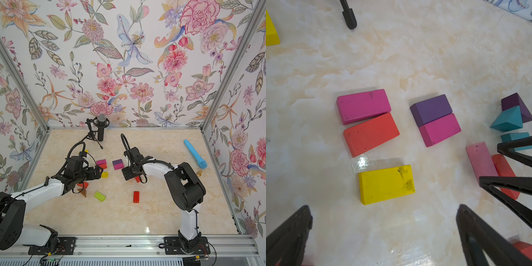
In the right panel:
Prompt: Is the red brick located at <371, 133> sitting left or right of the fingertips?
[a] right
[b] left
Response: [b] left

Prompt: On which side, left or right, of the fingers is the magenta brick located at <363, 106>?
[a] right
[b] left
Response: [b] left

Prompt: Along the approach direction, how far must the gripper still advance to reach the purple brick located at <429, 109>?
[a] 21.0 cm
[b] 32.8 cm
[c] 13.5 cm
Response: [c] 13.5 cm

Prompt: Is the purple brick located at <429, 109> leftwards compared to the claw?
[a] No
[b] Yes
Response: [a] No

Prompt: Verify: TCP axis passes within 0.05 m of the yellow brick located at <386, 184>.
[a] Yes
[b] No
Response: [a] Yes

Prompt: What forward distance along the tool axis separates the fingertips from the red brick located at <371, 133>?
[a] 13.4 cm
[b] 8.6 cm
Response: [b] 8.6 cm

